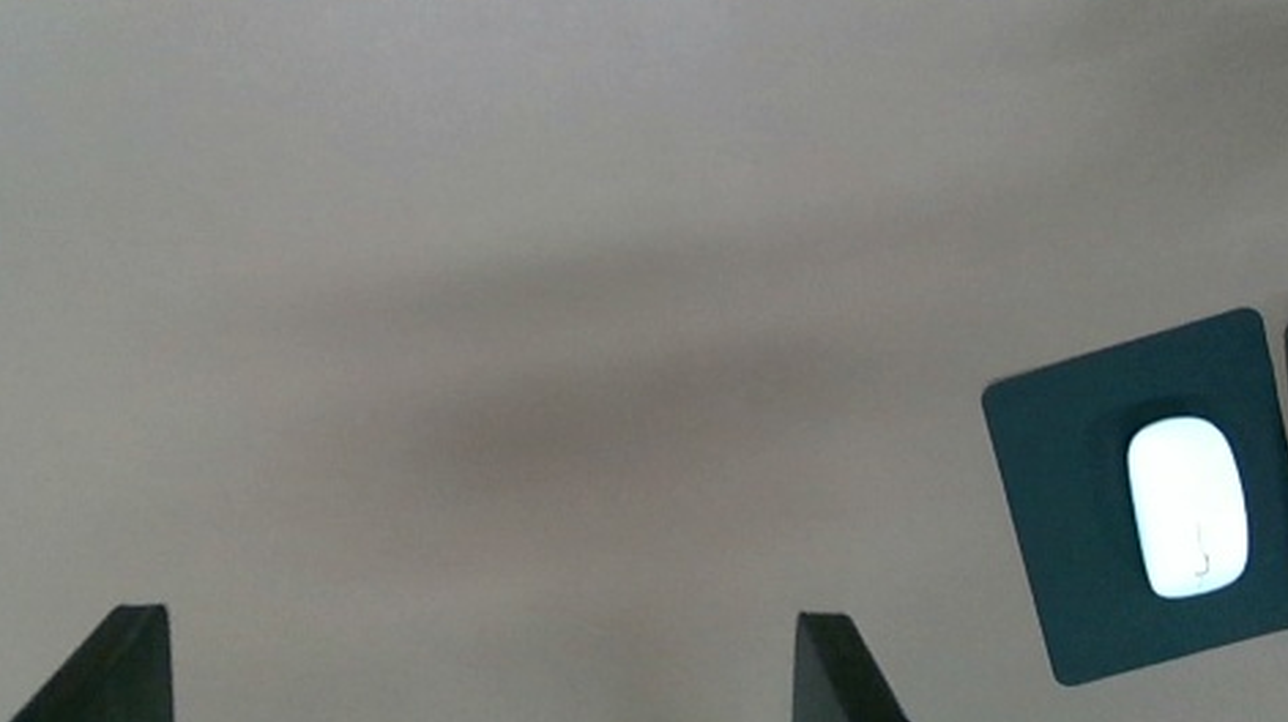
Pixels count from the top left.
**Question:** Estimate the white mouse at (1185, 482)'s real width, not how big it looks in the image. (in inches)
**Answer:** It measures about 2.3 in.

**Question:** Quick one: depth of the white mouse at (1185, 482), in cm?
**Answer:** Somewhere near 59.5 cm.

